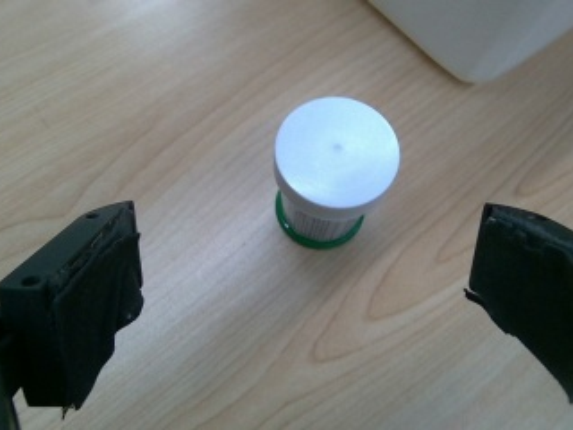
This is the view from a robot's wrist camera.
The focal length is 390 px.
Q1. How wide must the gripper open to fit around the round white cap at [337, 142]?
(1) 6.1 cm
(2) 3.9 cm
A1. (2) 3.9 cm

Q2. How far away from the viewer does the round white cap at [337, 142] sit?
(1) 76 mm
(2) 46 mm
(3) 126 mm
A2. (3) 126 mm

